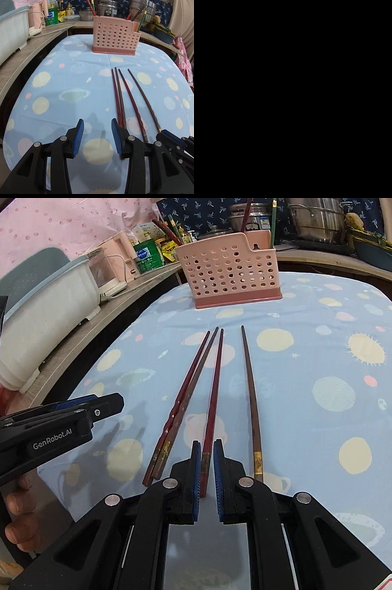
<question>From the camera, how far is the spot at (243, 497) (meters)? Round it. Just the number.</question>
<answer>0.07</answer>
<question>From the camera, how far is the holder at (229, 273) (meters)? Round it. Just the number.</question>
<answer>0.29</answer>
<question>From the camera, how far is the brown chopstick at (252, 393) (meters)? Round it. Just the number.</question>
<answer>0.19</answer>
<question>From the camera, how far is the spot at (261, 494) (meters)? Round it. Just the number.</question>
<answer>0.07</answer>
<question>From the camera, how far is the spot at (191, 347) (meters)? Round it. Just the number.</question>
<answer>0.28</answer>
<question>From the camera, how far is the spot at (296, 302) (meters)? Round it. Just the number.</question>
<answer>0.28</answer>
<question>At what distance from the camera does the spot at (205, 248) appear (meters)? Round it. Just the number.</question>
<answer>0.26</answer>
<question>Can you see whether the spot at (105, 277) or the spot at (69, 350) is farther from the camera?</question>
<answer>spot at (105, 277)</answer>
